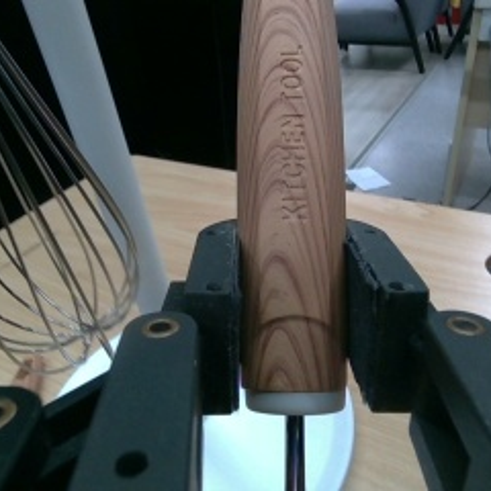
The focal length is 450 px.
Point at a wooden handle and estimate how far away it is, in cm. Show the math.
Pixel: (289, 125)
Opposite edges: (238, 206), (344, 206)
Span in the image = 344 - 238 = 106 px
Real span ~ 2.3 cm
Depth = focal length * real span / span in the image = 450 * 2.3 / 106 = 9.8 cm
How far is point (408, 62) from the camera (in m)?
3.196
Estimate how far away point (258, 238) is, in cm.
9.4
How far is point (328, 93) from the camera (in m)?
0.100
